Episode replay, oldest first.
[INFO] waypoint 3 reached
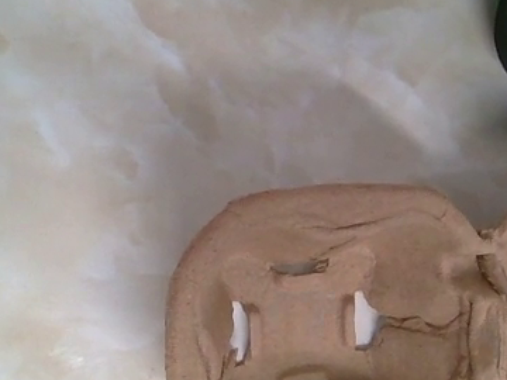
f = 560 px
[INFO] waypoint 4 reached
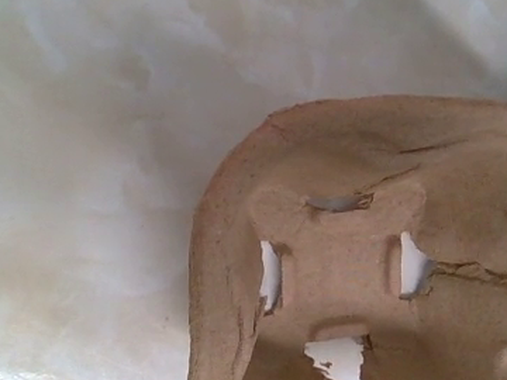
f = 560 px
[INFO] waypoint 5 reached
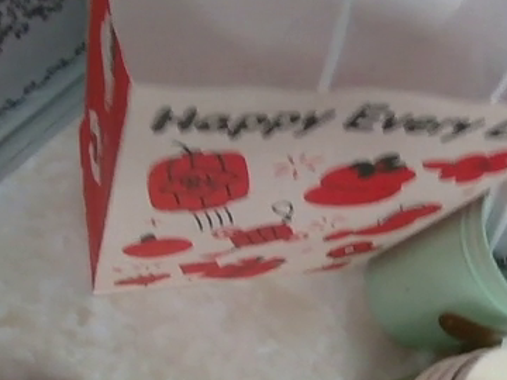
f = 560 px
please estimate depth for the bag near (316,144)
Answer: The bag near (316,144) sits about 22.5 centimetres away.
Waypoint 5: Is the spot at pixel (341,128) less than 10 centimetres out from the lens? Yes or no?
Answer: no
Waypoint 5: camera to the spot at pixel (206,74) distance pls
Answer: Around 17.8 centimetres.
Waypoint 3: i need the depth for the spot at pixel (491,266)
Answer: I'd say 17.7 centimetres.
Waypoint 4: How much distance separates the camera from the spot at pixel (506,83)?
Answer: Depth: 18.2 centimetres.
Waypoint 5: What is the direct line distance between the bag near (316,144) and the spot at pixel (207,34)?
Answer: I get 6.4 centimetres.
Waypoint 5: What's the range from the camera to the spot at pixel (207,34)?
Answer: I'd say 18.9 centimetres.
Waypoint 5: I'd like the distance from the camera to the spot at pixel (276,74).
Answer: Maybe 18.8 centimetres.
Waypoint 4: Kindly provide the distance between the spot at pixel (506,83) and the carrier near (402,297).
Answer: I get 8.0 centimetres.
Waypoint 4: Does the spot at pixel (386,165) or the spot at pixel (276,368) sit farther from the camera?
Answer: Probably the spot at pixel (276,368).
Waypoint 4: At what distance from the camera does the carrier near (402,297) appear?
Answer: Around 17.9 centimetres.
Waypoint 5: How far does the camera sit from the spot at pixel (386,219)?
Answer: It's about 33.3 centimetres away.
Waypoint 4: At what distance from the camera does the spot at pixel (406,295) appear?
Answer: The depth is 17.9 centimetres.
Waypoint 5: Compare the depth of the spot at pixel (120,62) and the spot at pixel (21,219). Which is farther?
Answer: the spot at pixel (21,219)
